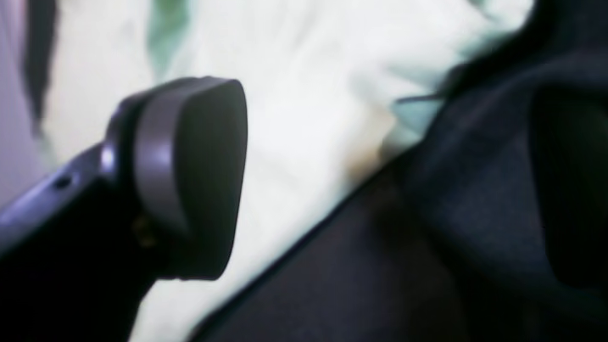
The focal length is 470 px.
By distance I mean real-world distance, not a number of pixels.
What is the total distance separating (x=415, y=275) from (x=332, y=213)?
1.73 inches

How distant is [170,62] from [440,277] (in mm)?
186

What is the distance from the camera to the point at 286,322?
0.748 ft

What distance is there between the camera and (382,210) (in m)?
0.17

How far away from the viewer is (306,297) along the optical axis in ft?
0.70

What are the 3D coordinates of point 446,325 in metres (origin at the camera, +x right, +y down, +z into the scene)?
(0.049, 0.052, 0.154)

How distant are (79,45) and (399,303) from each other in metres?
0.39

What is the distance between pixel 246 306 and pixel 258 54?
13.0cm

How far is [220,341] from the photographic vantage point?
0.926 feet

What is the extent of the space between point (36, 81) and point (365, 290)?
554 mm

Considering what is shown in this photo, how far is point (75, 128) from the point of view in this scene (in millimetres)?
497

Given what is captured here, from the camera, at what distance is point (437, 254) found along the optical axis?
152 millimetres

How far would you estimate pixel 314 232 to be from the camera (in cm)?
20.1

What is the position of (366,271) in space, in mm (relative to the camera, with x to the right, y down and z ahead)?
(25, 39, 181)

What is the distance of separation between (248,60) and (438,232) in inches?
4.60

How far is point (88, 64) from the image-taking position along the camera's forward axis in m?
0.42

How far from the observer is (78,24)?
0.43 m

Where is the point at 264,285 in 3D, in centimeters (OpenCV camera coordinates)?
(-1.8, 5.6, 23.6)
